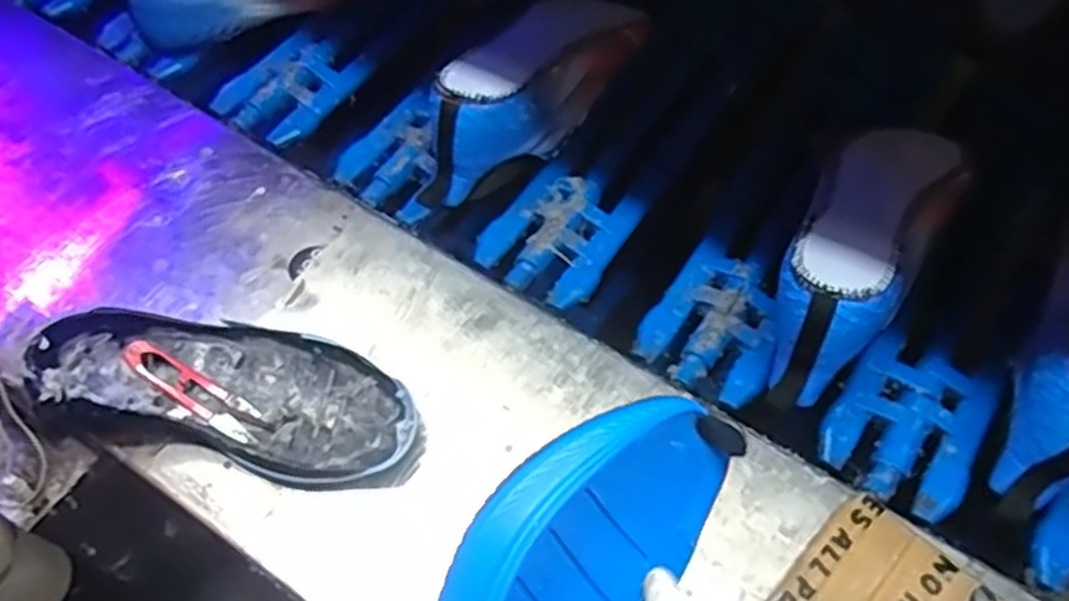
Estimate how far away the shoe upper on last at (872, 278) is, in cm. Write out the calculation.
Endpoints: (924, 131), (774, 405)
Real span: about 21.6 cm
Apparent span = sqrt((924 - 774)^2 + (405 - 131)^2) = 312 px
Focal length: about 790 px
Distance = focal length * real span / apparent span = 790 * 21.6 / 312 = 54.7 cm
